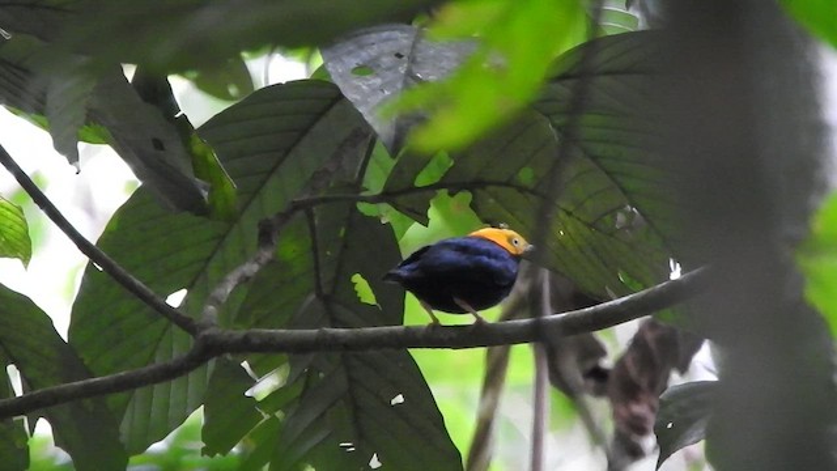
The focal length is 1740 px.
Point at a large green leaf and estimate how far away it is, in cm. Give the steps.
Pixel: (203, 246)
Opposite edges: (114, 406), (318, 84)
Span in pixels = √((318 − 114)² + (406 − 84)²) = 381 px
True span ≈ 22.3 cm
Distance from the camera = focal length × true span / span in pixels = 1740 × 22.3 / 381 = 101.8 cm
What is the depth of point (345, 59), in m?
0.901
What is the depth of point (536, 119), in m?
0.956
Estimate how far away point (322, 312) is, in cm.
102.5
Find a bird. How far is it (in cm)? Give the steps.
Pixel: (463, 271)
Opposite edges: (385, 280), (532, 247)
Span in pixels = √((532 − 385)² + (280 − 247)²) = 151 px
True span ≈ 8.8 cm
Distance from the camera = focal length × true span / span in pixels = 1740 × 8.8 / 151 = 101.4 cm
